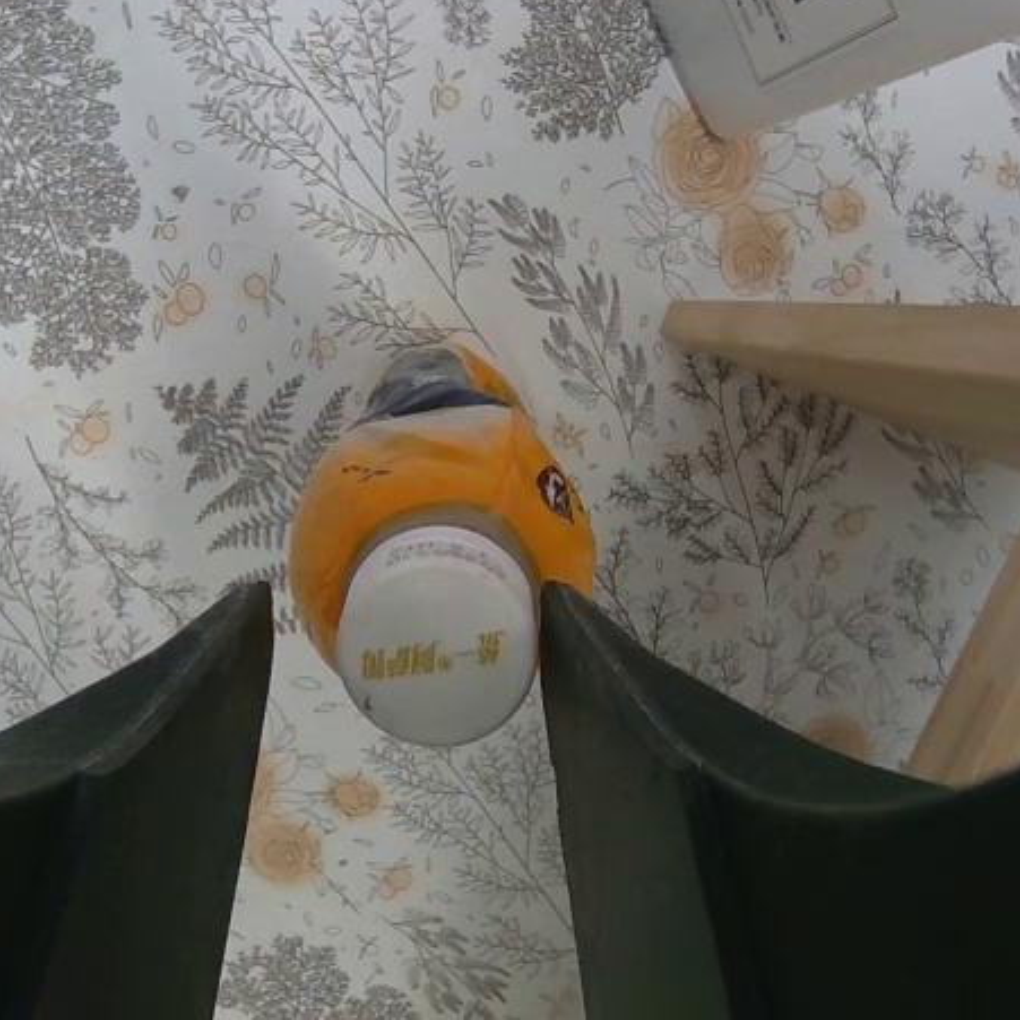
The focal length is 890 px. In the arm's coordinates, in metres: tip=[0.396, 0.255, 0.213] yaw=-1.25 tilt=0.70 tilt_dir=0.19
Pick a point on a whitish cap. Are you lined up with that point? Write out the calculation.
Whitish cap: at (435, 629)
Going straight down, the gripper lands at: (404, 601)
Offset right in the picture ≈ 0.003 m
Offset up in the picture ≈ 0.000 m
Picture right, in the arm's axes = (cos(yaw), sin(yaw)) = (cos(-1.25), sin(-1.25)) = (0.315, -0.949)
Picture up, in the arm's axes = (-sin(yaw), cos(yaw)) = (0.949, 0.315)
Move = offset right × picture right + offset up × picture up = 0.003 × (0.315, -0.949) + 0.000 × (0.949, 0.315) = (0.001, -0.003) m
Goal = tip + move = (0.396, 0.255) + (0.001, -0.003) = (0.397, 0.252) m
Distance to move = √(0.001² + (-0.003)²) = 0.003 m
Lined up (within 0.02 m)? 0.003 < 0.02, so yes
